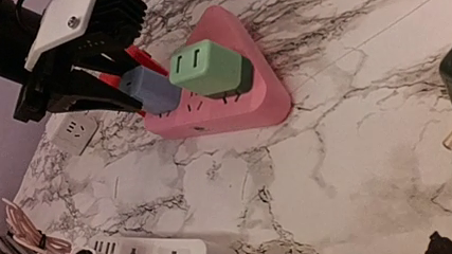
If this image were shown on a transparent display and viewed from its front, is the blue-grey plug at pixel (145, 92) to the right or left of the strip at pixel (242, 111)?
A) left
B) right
A
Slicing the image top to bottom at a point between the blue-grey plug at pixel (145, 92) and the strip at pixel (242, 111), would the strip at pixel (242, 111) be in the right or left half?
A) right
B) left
A
